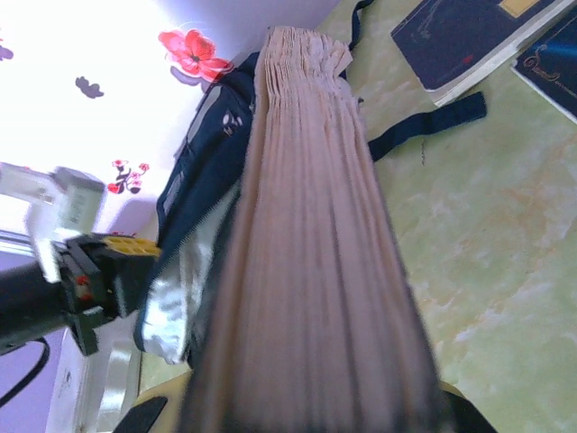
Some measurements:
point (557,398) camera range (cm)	20.2
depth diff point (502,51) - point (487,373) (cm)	4.2
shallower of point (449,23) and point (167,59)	point (449,23)
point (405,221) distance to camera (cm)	31.1
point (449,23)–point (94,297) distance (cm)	38.0
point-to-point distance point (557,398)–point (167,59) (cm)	58.9
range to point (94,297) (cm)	25.1
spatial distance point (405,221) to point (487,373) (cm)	13.2
